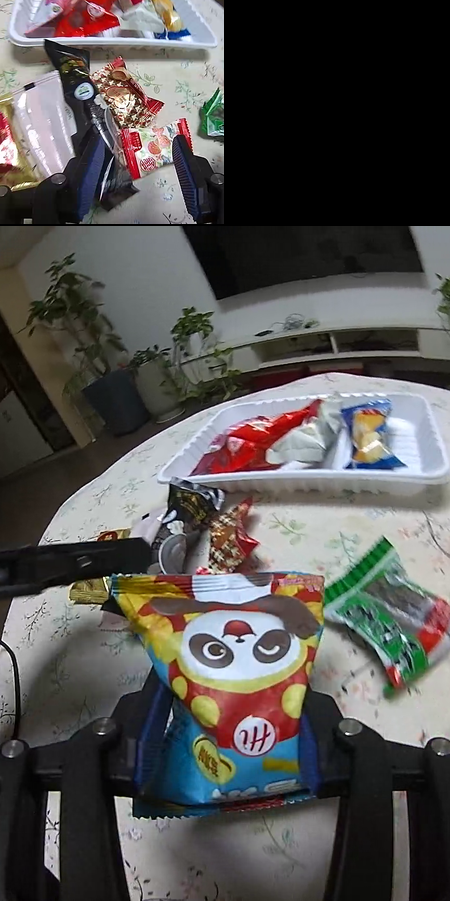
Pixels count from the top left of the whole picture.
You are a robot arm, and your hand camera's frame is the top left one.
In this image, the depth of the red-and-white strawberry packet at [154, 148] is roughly 189 millimeters.
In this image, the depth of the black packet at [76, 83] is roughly 171 millimeters.
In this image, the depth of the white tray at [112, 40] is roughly 210 millimeters.
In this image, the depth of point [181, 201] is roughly 181 millimeters.
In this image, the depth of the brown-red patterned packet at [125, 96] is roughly 203 millimeters.
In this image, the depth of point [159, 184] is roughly 185 millimeters.
